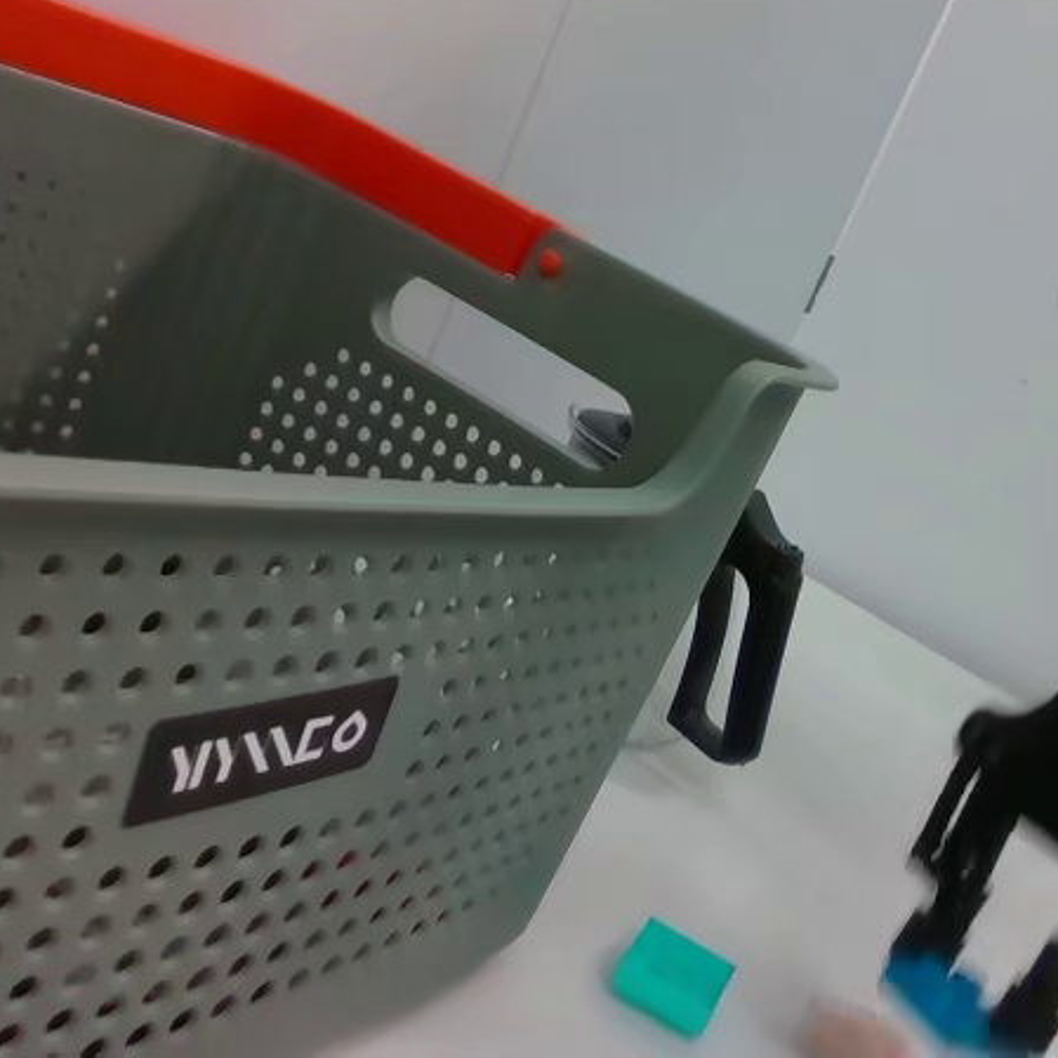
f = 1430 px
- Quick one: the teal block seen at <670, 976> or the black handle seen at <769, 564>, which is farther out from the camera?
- The black handle.
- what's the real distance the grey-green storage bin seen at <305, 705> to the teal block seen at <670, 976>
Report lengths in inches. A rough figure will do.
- 8in.
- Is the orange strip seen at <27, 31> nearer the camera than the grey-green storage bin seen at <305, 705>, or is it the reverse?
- The grey-green storage bin.
